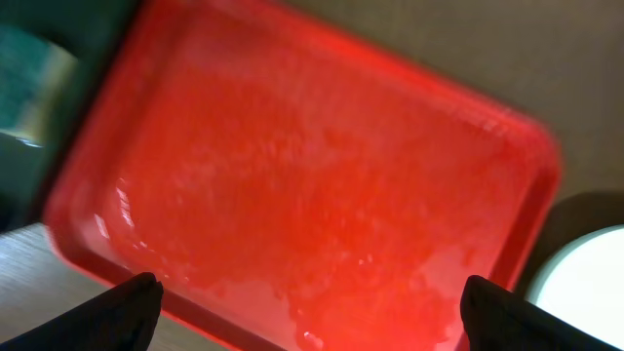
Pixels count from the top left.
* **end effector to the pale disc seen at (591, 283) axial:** 14.7 cm
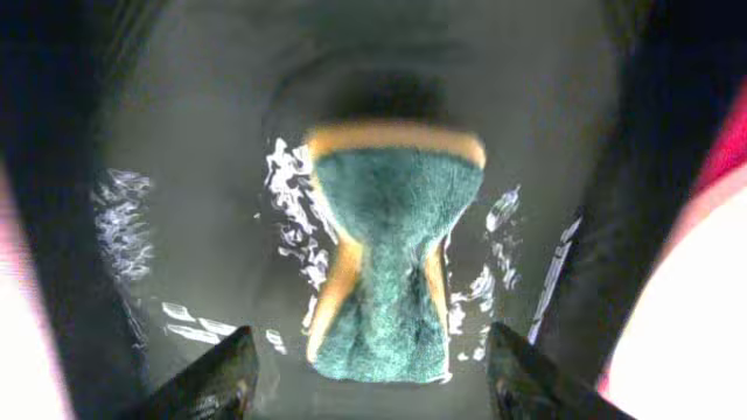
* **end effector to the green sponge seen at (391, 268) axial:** 3.3 cm
